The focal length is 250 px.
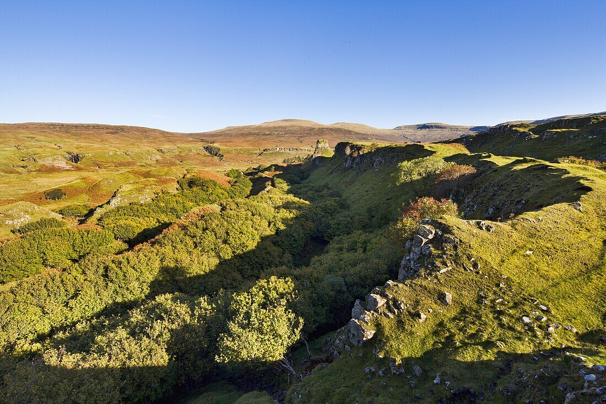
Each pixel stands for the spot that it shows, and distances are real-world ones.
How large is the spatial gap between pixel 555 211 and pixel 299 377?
32688 millimetres

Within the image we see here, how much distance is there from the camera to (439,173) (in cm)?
5759

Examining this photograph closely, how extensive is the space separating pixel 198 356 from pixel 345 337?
1864 centimetres

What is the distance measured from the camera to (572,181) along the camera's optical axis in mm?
33125

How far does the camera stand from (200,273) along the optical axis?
146 feet

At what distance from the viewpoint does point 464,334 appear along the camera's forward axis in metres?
18.4

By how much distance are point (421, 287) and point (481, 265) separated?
20.0ft

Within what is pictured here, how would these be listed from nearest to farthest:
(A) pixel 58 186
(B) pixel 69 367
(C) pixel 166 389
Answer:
1. (B) pixel 69 367
2. (C) pixel 166 389
3. (A) pixel 58 186

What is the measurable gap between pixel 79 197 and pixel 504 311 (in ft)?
324

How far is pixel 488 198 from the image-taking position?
41.2 metres

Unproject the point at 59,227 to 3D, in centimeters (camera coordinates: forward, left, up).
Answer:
(5081, 5041, -525)

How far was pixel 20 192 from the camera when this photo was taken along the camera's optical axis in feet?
260

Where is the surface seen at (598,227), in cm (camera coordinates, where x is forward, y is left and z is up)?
(2470, -2978, -255)

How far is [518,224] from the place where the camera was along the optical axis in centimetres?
2588

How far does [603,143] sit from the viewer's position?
60844 mm

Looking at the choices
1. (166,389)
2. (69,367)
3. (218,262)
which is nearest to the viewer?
(69,367)

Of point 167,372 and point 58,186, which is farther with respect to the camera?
point 58,186

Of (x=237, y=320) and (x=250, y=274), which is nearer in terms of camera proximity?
(x=237, y=320)

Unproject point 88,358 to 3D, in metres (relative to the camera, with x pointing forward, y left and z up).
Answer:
(24.62, 21.55, -15.72)

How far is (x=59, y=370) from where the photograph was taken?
22656mm

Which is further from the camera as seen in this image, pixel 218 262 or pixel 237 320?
pixel 218 262

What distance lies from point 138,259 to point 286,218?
35.2 m

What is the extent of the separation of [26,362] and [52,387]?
6367mm
